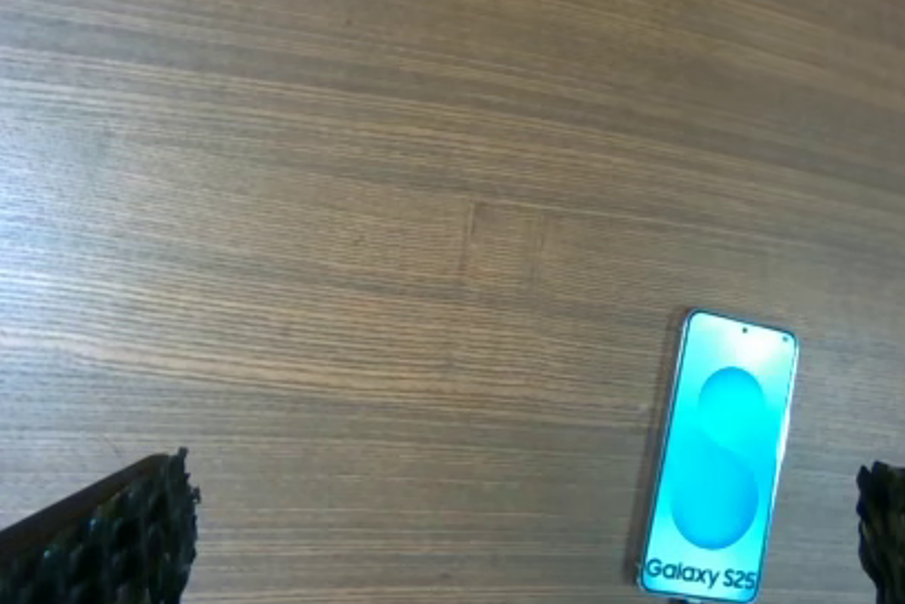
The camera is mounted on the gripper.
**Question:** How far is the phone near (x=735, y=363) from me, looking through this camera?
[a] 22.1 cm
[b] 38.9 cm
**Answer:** [b]

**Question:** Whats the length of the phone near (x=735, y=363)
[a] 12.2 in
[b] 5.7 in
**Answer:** [b]

